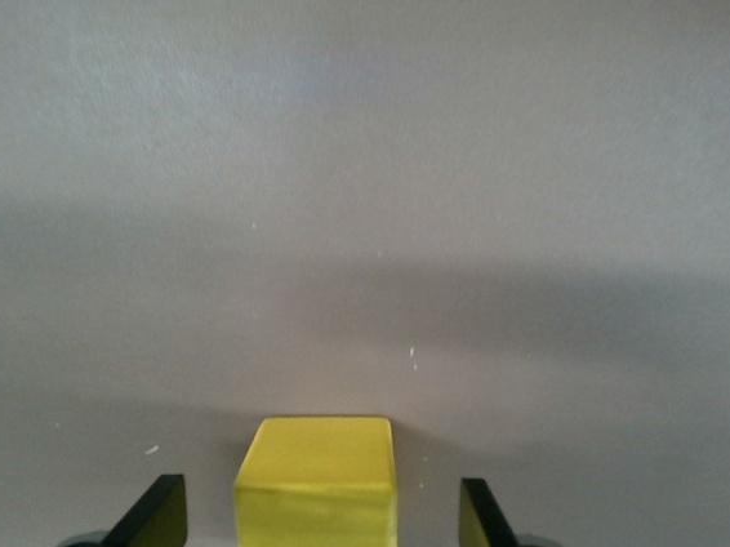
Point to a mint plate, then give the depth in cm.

Mint plate not found

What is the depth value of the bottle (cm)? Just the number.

No bottle in view

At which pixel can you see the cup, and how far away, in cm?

Not visible

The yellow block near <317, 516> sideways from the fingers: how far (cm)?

0.2 to the left

